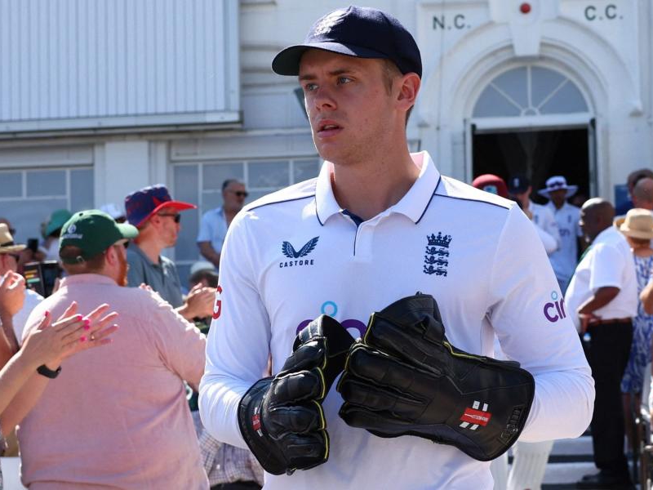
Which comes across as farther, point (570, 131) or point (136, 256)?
point (570, 131)

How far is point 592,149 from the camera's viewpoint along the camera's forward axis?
12.4 m

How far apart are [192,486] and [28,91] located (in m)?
10.0

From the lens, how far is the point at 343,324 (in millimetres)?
2595

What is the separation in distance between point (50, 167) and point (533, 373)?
12.1 metres

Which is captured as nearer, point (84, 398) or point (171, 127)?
point (84, 398)

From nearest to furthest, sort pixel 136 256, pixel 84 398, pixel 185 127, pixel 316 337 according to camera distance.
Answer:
pixel 316 337, pixel 84 398, pixel 136 256, pixel 185 127

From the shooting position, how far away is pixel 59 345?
12.4 feet

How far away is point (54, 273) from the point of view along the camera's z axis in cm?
706

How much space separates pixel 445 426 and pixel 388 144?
71 cm

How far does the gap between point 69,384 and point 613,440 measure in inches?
189

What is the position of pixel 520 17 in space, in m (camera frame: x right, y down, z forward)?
(2.08, -2.44, 12.54)

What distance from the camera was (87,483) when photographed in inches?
167

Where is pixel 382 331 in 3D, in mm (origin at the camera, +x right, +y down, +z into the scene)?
(112, 174, 2339)

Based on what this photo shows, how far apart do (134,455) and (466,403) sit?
220cm

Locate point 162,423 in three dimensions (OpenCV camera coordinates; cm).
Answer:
(-62, 68, 445)

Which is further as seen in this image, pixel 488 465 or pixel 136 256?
pixel 136 256

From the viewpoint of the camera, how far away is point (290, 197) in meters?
2.85

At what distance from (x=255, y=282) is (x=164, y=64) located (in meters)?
10.9

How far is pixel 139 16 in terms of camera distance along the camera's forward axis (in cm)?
1334

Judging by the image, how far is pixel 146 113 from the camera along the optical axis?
13.3 meters

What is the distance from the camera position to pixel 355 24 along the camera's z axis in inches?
104

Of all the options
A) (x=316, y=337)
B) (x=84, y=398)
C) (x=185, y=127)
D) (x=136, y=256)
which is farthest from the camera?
(x=185, y=127)
